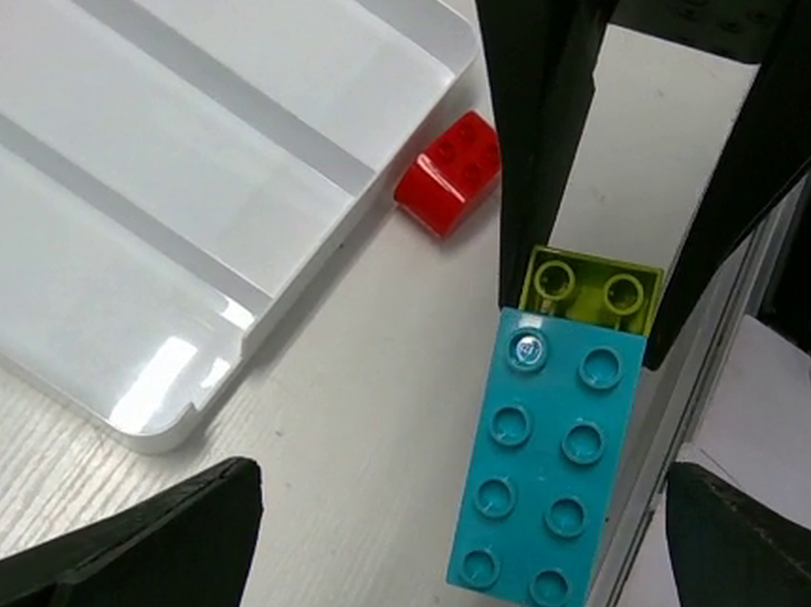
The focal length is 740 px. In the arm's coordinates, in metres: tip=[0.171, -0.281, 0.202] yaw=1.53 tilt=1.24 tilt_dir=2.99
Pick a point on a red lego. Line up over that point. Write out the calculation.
Red lego: at (446, 172)
Where the gripper would land: (341, 572)
Error right in the image ≈ 0.032 m
Error up in the image ≈ 0.180 m
Image right, in the arm's axes = (cos(yaw), sin(yaw)) = (cos(1.53), sin(1.53)) = (0.041, 0.999)
Image up, in the arm's axes = (-sin(yaw), cos(yaw)) = (-0.999, 0.041)
Move = error right × image right + error up × image up = 0.032 × (0.041, 0.999) + 0.180 × (-0.999, 0.041) = (-0.179, 0.039) m
Goal = tip + move = (0.171, -0.281) + (-0.179, 0.039) = (-0.008, -0.242) m
Distance to move = √((-0.179)² + 0.039²) = 0.183 m
Already lined up (within 0.02 m)? 0.183 ≥ 0.02, so no
